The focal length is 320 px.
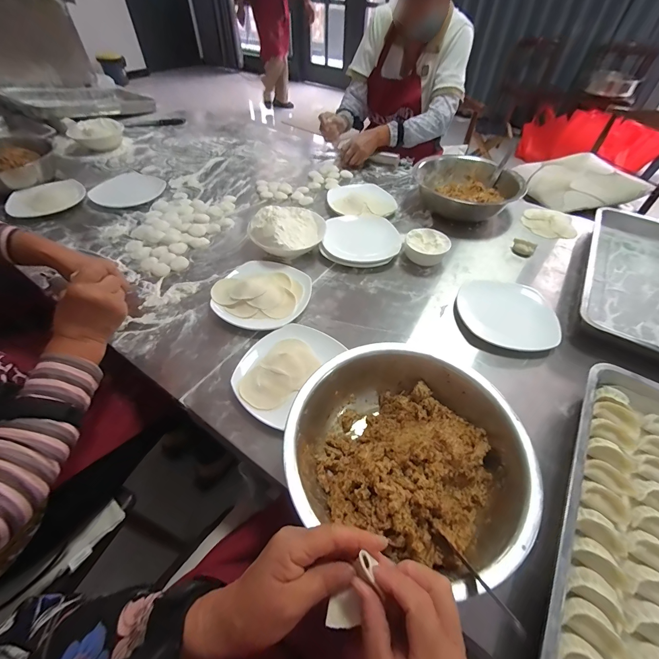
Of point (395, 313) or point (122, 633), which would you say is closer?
point (122, 633)

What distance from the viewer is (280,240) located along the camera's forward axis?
659mm

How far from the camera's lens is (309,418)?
16.58 inches

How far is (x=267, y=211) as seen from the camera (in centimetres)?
70.8

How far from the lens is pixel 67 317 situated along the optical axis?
41.9cm

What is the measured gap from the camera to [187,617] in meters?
0.247

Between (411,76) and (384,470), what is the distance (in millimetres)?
1198

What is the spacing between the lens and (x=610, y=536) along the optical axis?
1.242ft

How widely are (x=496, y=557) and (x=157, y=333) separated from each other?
1.912 feet

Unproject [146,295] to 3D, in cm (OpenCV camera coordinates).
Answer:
(-36.7, -6.7, 63.9)

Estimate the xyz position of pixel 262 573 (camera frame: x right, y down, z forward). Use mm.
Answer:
(-51, 185, 242)

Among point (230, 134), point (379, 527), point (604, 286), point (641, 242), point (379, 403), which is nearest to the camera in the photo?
point (379, 527)

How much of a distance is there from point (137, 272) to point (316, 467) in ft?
1.852

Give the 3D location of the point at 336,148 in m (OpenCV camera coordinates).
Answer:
(0.025, -0.643, 1.133)

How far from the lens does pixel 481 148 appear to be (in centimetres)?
239.8

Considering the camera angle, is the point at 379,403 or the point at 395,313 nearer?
the point at 379,403

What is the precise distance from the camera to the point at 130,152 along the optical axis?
1.084m

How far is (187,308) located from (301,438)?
0.376 metres

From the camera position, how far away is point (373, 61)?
1096 millimetres

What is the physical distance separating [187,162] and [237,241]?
50.5 centimetres

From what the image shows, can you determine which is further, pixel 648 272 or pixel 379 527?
pixel 648 272

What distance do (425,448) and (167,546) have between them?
810mm

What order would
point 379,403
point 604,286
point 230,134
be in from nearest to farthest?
point 379,403 < point 604,286 < point 230,134
